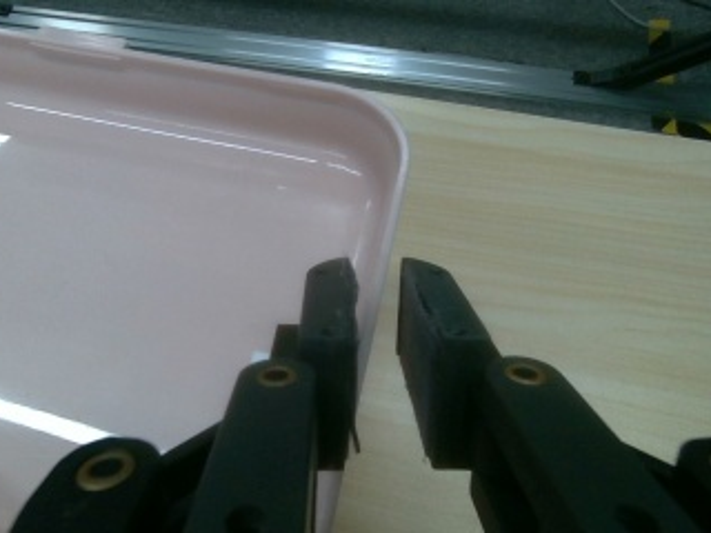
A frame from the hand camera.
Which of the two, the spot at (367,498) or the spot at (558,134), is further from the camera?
the spot at (558,134)
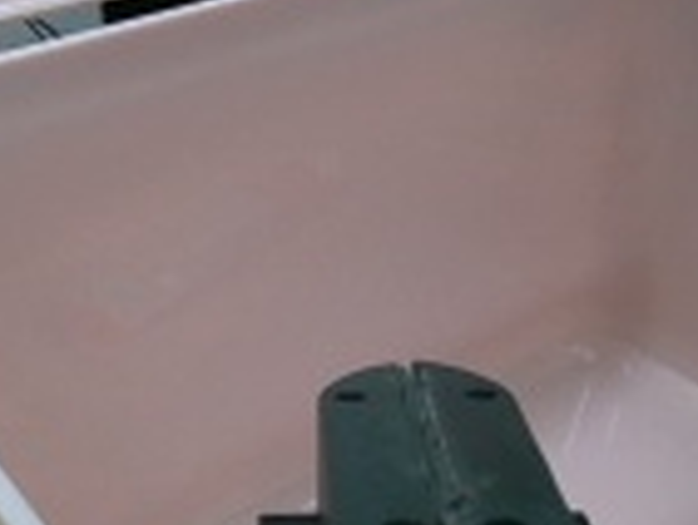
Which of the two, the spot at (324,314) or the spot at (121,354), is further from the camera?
the spot at (324,314)
